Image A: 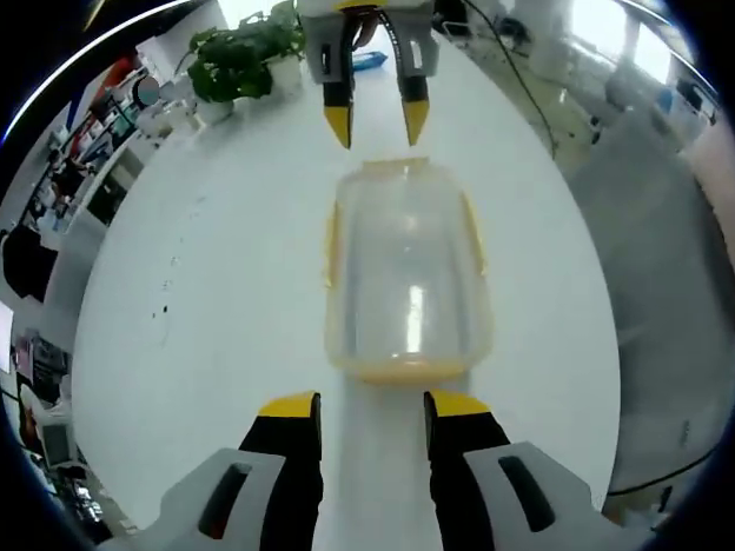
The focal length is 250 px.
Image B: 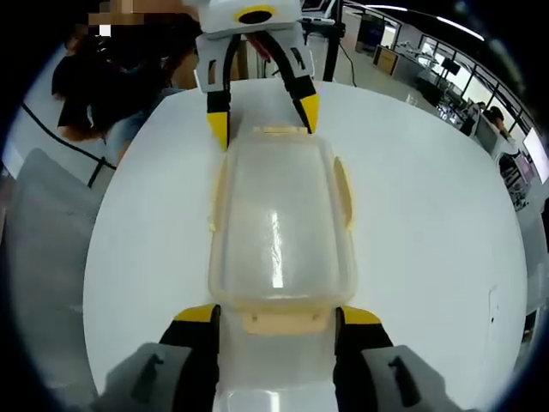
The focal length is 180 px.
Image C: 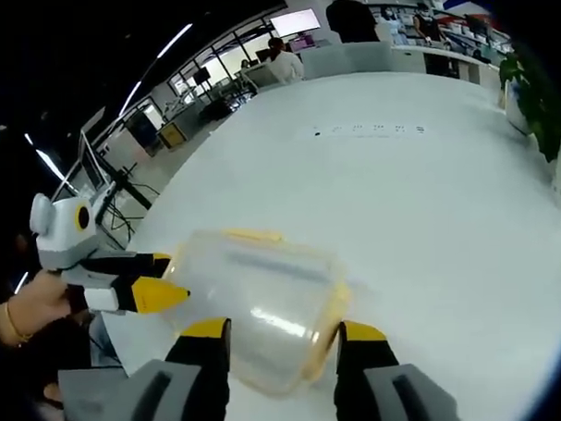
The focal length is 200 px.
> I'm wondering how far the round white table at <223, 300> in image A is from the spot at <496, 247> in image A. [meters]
0.32
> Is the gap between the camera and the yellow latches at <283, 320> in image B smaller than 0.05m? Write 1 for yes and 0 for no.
0
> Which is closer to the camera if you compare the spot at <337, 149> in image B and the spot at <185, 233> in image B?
spot at <185, 233> in image B
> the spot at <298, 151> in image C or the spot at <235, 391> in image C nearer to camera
spot at <235, 391> in image C
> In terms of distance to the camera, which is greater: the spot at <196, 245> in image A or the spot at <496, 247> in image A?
spot at <196, 245> in image A
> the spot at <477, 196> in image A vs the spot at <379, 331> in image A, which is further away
spot at <477, 196> in image A
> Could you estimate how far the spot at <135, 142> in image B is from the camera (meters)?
0.21
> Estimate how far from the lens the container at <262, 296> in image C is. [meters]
0.18
